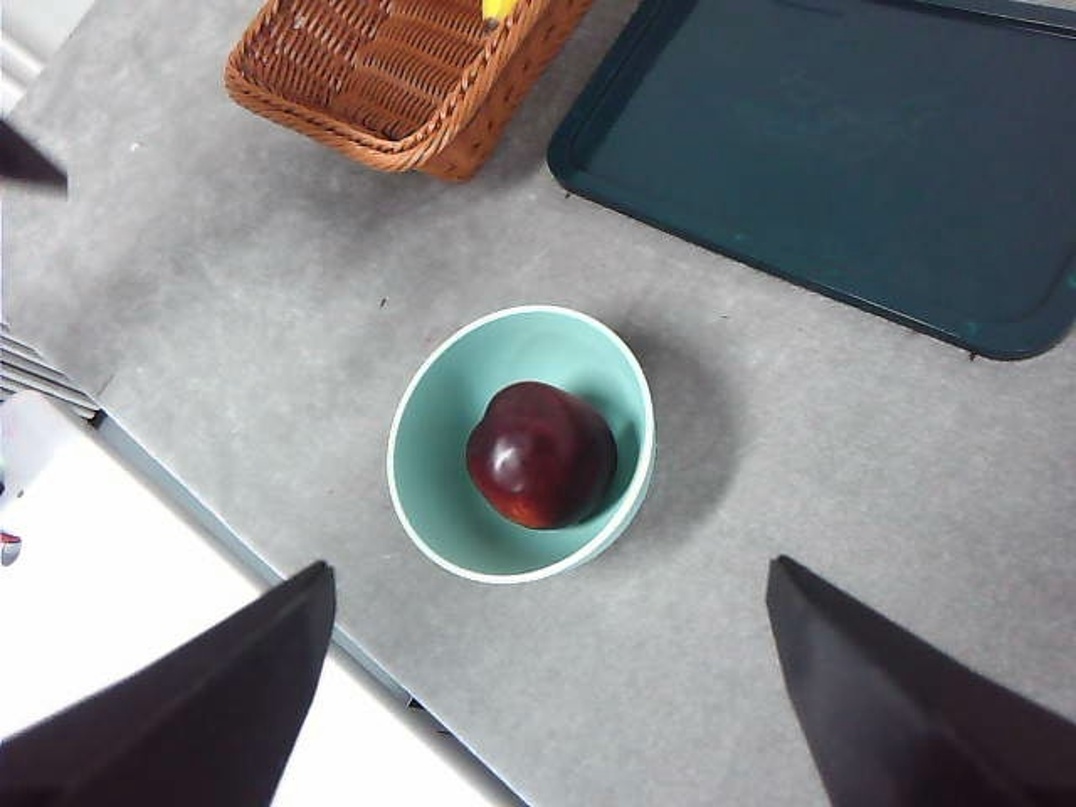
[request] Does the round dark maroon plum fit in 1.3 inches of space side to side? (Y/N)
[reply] N
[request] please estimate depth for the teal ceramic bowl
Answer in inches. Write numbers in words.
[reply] thirteen inches
